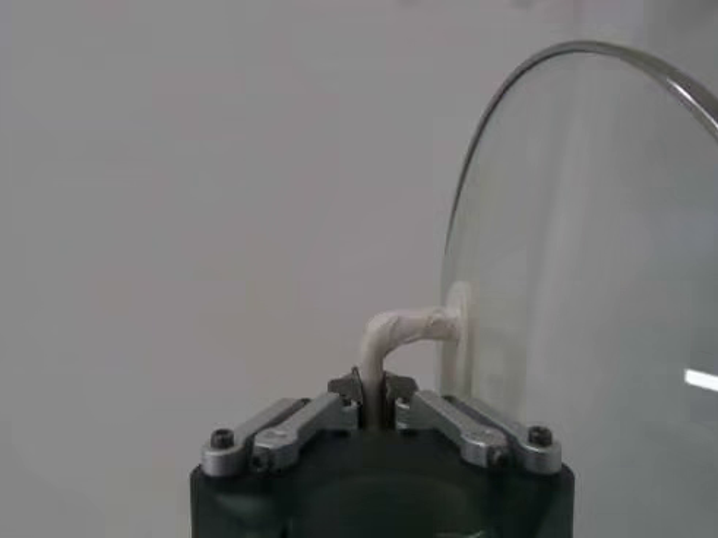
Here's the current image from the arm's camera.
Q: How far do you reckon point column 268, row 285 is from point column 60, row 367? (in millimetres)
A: roughly 258 mm
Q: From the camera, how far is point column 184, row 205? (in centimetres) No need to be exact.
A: The camera is 53 cm from point column 184, row 205.
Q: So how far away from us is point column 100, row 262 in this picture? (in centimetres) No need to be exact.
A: Close to 53 cm.
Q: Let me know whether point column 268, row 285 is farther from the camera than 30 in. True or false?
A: false
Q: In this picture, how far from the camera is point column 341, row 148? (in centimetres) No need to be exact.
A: About 53 cm.
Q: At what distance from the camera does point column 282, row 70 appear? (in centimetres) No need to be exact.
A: Point column 282, row 70 sits about 52 cm away.
